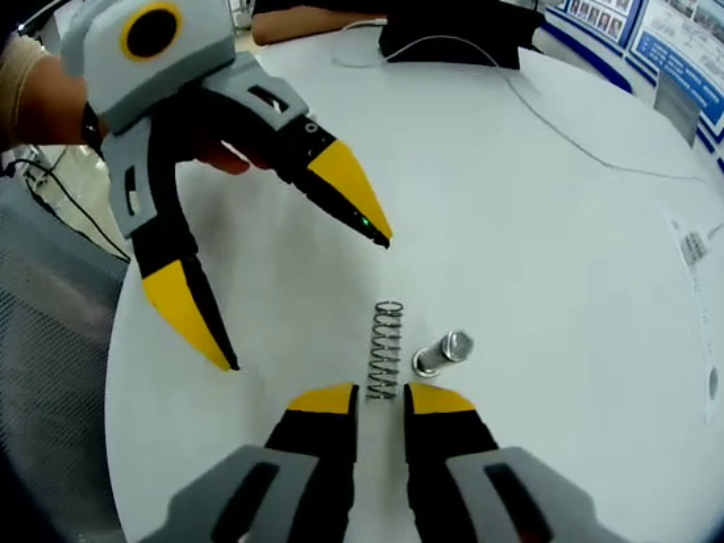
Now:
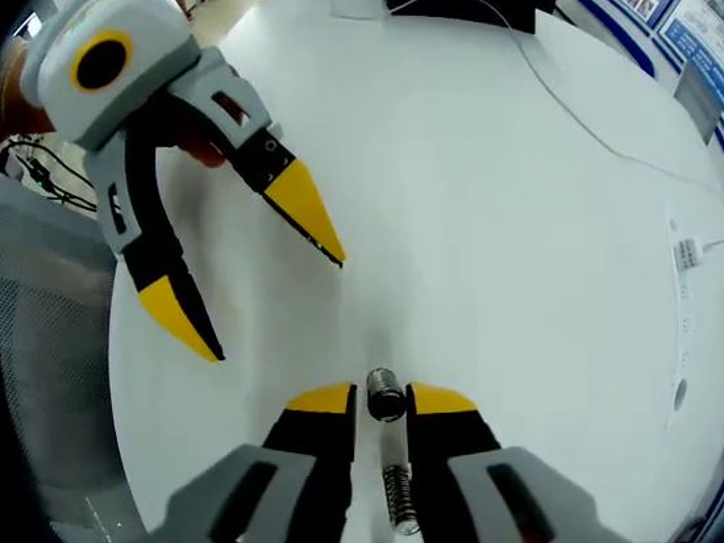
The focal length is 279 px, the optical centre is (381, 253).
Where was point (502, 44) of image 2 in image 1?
[492, 81]
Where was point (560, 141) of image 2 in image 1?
[555, 159]
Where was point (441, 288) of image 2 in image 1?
[464, 293]
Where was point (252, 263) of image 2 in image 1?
[269, 276]
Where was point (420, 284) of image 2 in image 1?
[442, 291]
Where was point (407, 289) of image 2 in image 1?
[430, 296]
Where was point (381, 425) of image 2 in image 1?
hidden
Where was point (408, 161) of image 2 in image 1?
[419, 181]
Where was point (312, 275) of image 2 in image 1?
[333, 286]
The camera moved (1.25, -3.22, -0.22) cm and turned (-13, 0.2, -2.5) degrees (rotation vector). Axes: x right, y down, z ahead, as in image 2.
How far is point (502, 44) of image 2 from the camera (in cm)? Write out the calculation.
Same point in image 1: (492, 81)
Lens distortion: too large to triangulate
Depth ≈ 25.5 cm
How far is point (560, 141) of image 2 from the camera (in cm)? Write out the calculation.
Same point in image 1: (555, 159)
Lens distortion: too large to triangulate
Depth ≈ 21.1 cm
